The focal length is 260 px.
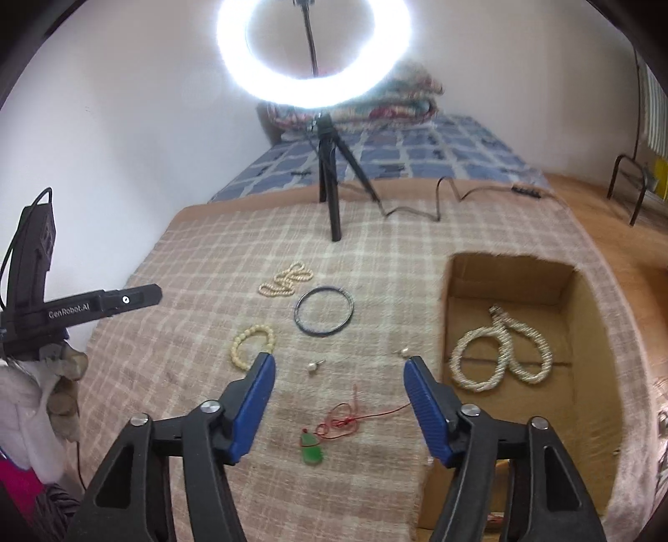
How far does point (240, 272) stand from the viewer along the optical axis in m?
0.386

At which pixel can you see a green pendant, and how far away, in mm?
(312, 450), 195 mm

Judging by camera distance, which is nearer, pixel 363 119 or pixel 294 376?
pixel 294 376

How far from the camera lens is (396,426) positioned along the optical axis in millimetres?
197

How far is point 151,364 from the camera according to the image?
289 mm

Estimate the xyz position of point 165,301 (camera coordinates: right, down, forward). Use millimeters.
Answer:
(-297, 20, 375)

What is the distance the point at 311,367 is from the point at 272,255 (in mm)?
213

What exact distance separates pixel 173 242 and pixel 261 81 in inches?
16.72

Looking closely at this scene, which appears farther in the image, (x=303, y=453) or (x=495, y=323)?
(x=495, y=323)

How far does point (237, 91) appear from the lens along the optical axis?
0.747 m

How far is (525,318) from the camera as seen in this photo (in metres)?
0.227

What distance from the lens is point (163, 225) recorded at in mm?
568

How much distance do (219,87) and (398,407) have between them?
107.0 centimetres

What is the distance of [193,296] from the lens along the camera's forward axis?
36.9cm

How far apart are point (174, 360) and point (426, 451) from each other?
318mm

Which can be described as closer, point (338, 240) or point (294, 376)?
point (294, 376)

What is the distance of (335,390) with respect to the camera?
23.3cm

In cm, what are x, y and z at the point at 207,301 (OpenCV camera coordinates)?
(-19.6, 1.8, 35.4)
